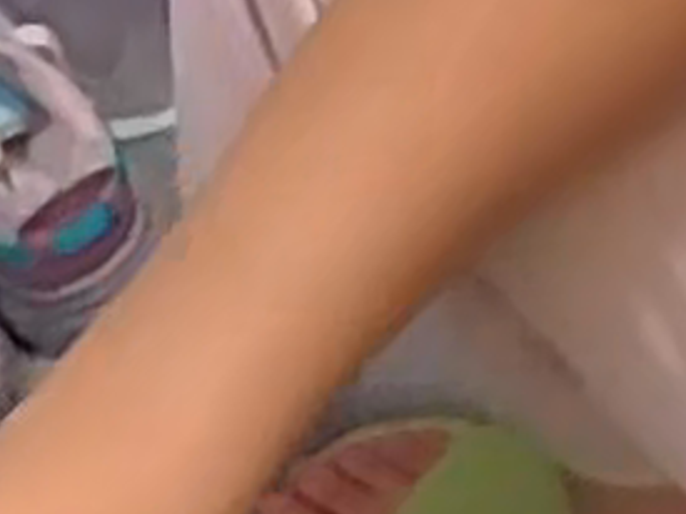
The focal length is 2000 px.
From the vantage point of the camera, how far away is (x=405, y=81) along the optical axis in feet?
1.331

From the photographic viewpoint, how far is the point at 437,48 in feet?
1.338

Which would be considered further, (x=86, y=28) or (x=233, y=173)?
(x=86, y=28)

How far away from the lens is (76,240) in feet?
2.640

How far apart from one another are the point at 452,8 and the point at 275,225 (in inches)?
2.35

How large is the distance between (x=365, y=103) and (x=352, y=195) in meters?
0.021

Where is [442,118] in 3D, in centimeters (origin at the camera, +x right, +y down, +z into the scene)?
(2.0, -2.8, 40.3)

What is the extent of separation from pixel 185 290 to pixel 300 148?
38 millimetres

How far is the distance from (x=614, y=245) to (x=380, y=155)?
0.382ft

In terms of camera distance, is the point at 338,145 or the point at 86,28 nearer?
the point at 338,145

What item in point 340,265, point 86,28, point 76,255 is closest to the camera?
point 340,265

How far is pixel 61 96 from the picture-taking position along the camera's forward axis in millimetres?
830

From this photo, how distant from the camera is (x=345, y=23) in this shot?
1.378 ft

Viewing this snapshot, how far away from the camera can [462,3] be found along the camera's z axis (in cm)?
41.0

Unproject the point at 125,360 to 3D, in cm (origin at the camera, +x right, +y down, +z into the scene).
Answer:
(-4.2, 2.0, 38.9)

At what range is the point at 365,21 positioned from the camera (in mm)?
417

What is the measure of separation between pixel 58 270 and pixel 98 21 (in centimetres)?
19.5

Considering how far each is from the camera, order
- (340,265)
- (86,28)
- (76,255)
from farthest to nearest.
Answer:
(86,28) > (76,255) > (340,265)

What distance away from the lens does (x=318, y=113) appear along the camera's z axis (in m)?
0.407

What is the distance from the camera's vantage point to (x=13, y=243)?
815 millimetres

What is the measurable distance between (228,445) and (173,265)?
0.127 feet

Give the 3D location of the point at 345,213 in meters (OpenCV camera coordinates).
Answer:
(0.000, -0.009, 0.397)

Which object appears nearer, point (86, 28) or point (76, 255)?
point (76, 255)
